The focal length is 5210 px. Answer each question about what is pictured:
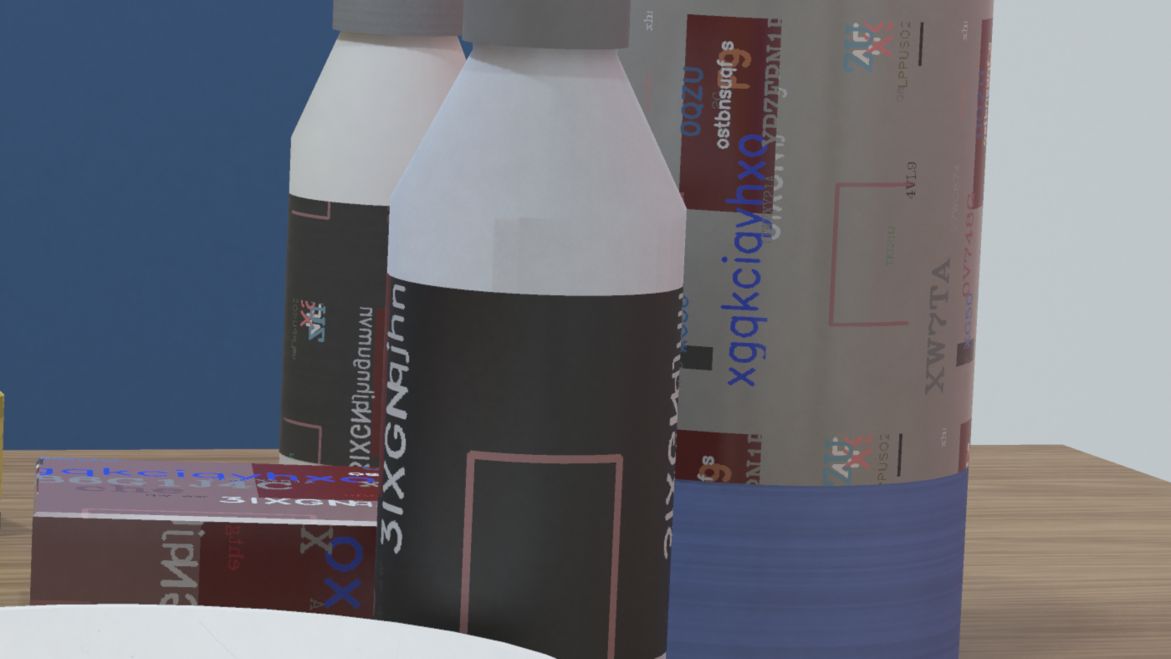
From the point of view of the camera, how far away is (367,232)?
1.150 metres

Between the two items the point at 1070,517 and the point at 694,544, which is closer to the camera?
the point at 694,544

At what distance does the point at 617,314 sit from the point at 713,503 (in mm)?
79

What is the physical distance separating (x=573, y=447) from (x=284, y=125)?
0.713 metres

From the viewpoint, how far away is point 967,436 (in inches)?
40.09

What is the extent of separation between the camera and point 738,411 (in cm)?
98.4

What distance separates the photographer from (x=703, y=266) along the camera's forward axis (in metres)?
0.983

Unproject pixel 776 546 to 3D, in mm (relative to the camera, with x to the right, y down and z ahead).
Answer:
(36, 41, 988)

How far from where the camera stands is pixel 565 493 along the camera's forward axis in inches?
36.20

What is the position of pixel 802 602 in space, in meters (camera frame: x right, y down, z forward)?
(0.041, 0.052, 0.990)

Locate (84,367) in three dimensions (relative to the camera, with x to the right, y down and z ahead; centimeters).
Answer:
(-15.5, 1.2, 161.0)

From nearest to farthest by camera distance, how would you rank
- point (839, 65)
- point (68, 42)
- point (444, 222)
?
point (444, 222) → point (839, 65) → point (68, 42)

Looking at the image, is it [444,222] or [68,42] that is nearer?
[444,222]

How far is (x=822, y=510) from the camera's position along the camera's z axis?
3.244 feet

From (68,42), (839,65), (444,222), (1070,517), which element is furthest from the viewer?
(68,42)

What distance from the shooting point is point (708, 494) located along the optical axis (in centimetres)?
98.7

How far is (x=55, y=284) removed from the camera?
63.12 inches

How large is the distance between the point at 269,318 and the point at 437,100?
0.481 meters

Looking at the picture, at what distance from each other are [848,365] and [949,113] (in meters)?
0.052

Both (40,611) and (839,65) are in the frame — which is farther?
(839,65)

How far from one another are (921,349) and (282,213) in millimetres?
649

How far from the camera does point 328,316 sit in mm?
1155

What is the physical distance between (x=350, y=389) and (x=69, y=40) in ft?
1.523
